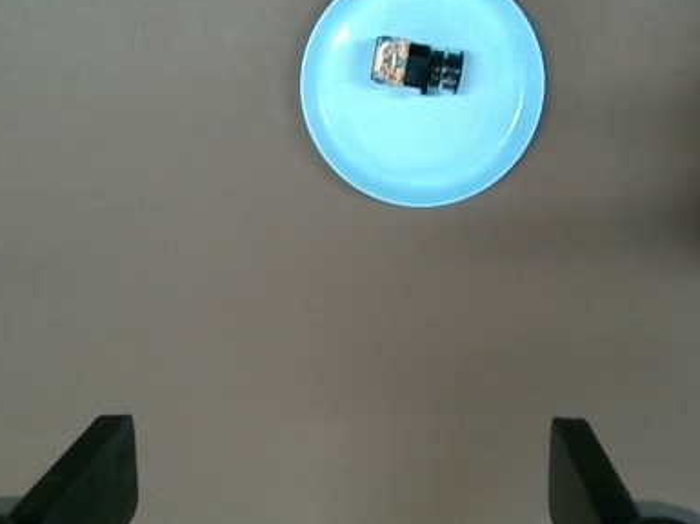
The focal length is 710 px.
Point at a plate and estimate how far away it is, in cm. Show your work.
Position in the image: (428, 155)
Edge pixels: (300, 83), (544, 83)
Size in pixels = 544 − 300 = 244 px
Actual size ≈ 18.7 cm
Distance = focal length × actual size ÷ size in pixels = 710 × 18.7 ÷ 244 = 54.4 cm
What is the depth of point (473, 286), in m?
0.588
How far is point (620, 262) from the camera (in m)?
0.583
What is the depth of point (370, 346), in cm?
59.9
